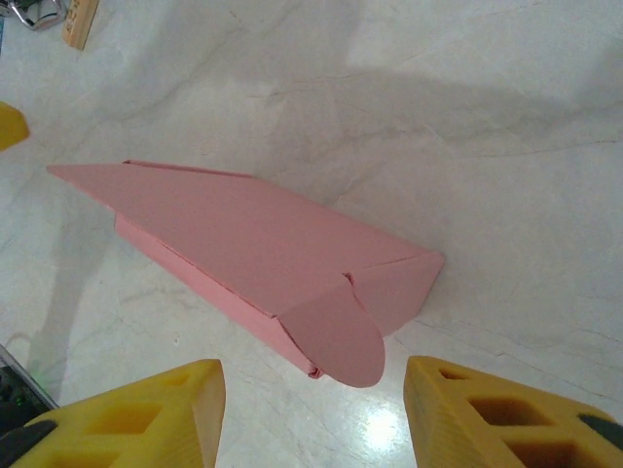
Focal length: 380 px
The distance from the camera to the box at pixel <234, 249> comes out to 14cm.
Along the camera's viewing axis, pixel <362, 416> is 24cm out.
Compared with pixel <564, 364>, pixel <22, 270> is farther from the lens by 35cm.
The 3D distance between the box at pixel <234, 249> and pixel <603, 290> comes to 17cm.
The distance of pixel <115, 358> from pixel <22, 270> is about 26cm.
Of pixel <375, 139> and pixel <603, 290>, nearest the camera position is pixel <603, 290>.
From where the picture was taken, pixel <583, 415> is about 6cm away.
